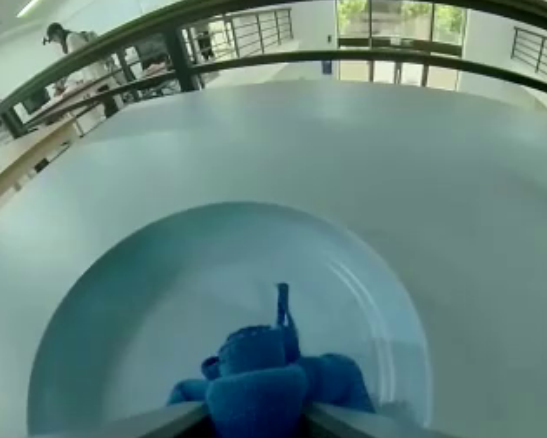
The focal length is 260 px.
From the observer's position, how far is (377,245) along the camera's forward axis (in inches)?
8.56

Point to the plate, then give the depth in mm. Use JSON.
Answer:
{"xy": [129, 317], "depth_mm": 176}

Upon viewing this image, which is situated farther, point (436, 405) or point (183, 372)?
point (183, 372)

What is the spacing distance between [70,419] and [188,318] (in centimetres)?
11.6

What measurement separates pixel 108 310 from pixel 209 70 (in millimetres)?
955

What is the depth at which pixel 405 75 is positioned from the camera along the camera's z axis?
6.618 metres

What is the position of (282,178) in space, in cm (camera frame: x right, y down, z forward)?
(1.0, -4.9, 31.4)

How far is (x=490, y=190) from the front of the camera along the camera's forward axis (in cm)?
26.3

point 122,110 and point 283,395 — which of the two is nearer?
point 283,395

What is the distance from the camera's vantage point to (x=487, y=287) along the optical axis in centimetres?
17.3

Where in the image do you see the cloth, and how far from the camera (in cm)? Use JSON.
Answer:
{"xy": [259, 421], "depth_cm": 7.2}

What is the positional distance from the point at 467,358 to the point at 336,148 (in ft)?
0.950

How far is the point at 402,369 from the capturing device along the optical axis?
0.419ft

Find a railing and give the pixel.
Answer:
(492, 0)

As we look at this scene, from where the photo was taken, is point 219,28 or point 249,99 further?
point 219,28

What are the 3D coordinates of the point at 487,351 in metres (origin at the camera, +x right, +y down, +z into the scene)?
(0.148, 0.083, 0.135)

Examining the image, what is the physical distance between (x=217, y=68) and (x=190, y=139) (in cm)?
60.3

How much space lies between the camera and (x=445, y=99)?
19.62 inches

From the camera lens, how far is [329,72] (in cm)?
715.9

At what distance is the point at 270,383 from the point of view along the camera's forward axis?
0.078 m
